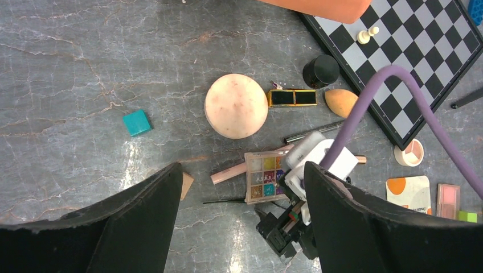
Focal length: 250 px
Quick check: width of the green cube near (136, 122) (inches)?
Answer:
1.0 in
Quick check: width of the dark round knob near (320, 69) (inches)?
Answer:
2.1 in
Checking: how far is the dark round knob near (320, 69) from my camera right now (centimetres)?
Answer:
35.7 cm
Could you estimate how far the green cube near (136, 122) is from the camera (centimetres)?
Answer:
28.9 cm
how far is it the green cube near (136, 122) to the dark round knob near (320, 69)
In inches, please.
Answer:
10.3 in
